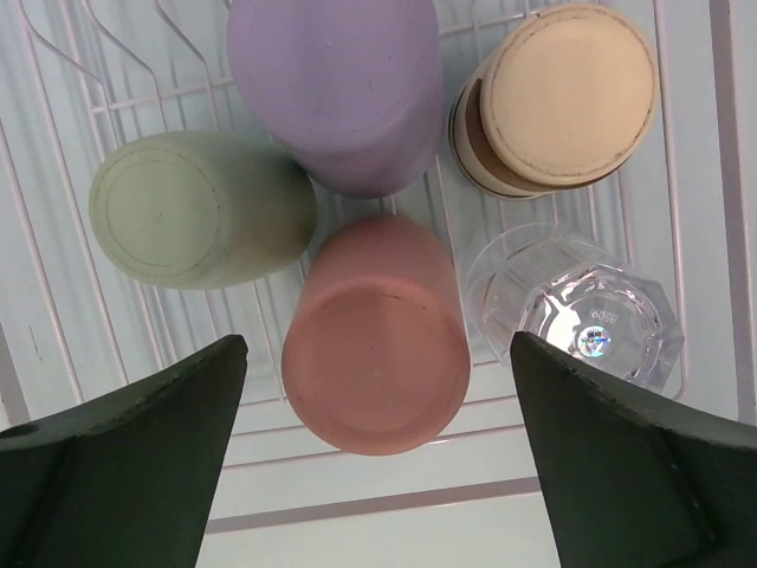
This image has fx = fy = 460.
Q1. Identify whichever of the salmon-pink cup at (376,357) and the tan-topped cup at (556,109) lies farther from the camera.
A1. The tan-topped cup is further.

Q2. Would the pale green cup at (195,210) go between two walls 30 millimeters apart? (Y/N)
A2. N.

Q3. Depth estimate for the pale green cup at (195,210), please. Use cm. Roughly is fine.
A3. It's roughly 16 centimeters from the lens.

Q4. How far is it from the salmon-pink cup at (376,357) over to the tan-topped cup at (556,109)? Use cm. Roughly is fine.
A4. Roughly 11 centimeters in a straight line.

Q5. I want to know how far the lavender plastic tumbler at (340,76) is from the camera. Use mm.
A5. Close to 131 millimeters.

